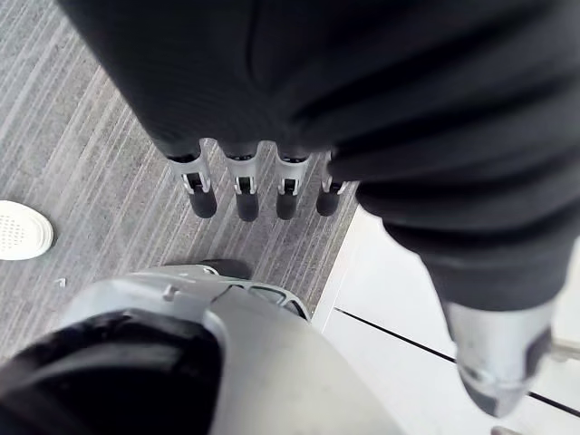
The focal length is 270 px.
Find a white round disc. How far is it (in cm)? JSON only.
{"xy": [20, 231], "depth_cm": 47.2}
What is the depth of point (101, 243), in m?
0.53
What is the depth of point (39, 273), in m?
0.51
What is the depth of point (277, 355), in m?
0.07
